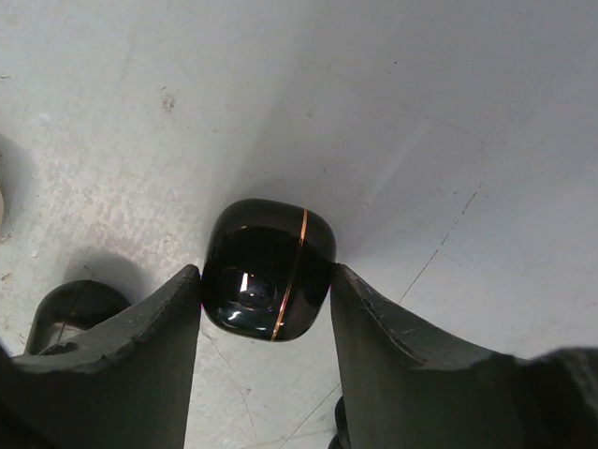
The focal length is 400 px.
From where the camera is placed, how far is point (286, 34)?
12.3cm

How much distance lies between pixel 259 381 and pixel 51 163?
0.127 meters

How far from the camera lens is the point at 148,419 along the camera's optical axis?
7.6 cm

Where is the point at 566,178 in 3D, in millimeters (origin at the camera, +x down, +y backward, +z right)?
(-16, -146, 92)

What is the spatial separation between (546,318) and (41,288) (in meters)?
0.210

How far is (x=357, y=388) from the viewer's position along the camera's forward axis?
0.097 metres

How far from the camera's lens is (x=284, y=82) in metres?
0.129

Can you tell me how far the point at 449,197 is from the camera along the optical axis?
14.8 cm

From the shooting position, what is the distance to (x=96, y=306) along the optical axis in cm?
14.4

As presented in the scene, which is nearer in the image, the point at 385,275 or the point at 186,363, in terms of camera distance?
the point at 186,363

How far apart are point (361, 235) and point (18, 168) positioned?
5.04 inches

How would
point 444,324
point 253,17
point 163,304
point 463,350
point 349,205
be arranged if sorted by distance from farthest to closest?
point 444,324 > point 349,205 > point 253,17 > point 163,304 > point 463,350

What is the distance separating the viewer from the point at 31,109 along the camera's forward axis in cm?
12.9

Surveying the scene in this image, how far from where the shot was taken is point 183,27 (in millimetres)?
121

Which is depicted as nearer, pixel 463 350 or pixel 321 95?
pixel 463 350

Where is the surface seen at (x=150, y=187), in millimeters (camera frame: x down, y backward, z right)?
(-13, -142, -54)

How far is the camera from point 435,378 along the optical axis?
53 mm

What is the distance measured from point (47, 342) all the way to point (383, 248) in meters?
0.132

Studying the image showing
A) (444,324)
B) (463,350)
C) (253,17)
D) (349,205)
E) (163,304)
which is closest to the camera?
(463,350)

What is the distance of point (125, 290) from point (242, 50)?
10.4 cm

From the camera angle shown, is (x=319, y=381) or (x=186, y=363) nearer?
(x=186, y=363)

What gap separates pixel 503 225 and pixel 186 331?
0.118 meters

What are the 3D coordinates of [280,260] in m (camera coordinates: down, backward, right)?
(0.012, -0.132, -0.006)
